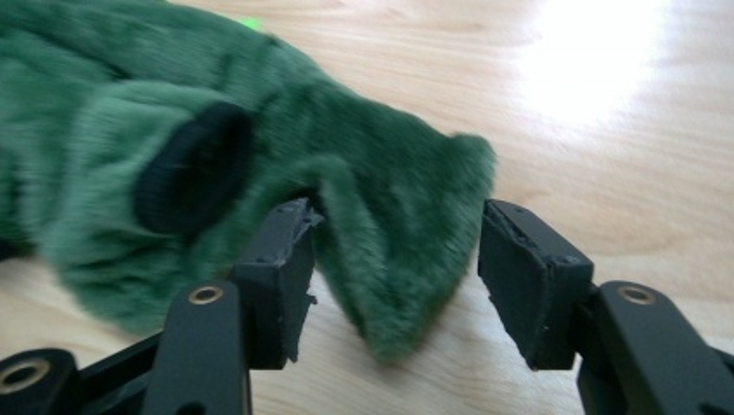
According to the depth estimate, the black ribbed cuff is 136 mm from the camera.
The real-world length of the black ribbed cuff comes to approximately 56 mm.
